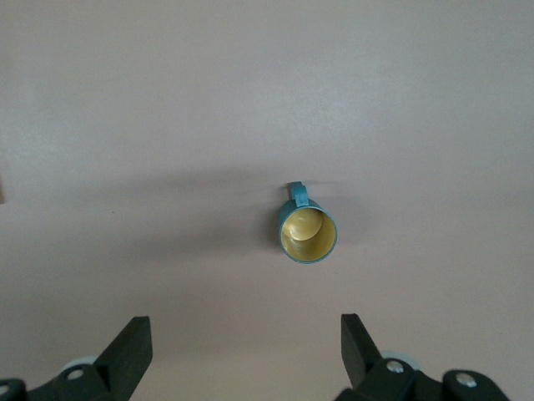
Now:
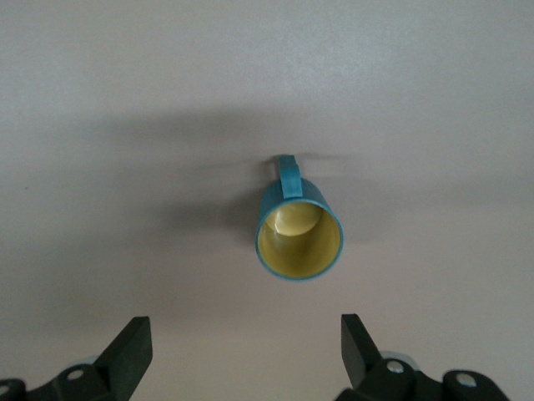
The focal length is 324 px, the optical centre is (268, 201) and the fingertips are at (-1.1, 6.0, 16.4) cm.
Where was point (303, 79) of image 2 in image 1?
[304, 132]
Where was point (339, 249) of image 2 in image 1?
[336, 238]
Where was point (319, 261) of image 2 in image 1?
[323, 249]
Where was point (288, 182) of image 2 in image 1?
[299, 196]
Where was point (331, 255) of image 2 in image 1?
[332, 243]
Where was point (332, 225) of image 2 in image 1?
[330, 224]
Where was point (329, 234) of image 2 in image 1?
[329, 232]
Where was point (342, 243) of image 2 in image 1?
[337, 234]
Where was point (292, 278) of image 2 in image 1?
[304, 261]
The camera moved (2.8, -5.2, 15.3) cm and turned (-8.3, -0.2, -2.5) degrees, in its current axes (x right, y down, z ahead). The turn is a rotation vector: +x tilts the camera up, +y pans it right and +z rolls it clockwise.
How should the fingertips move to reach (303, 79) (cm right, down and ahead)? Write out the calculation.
In image 1: (304, 132)
Lens distortion: small
Without the rotation = (304, 132) rotated by (8.3, 0.2, 2.5) degrees = (311, 83)
Parallax in x = 311 - 303 = 8 px, too small to triangulate
Depth ~ 33.4 cm
Right of the camera = (x - centre x) * depth / focal length = (303 - 268) * 33.4 / 324 = 3.6 cm
Down from the camera = (y - centre y) * depth / focal length = (79 - 201) * 33.4 / 324 = -12.6 cm
Offset = (right, down, depth) - fingertips = (3.6, -12.6, 33.4) - (-1.1, 6.0, 16.4) = (4.7, -18.6, 17.0) cm
Between the fingers? no
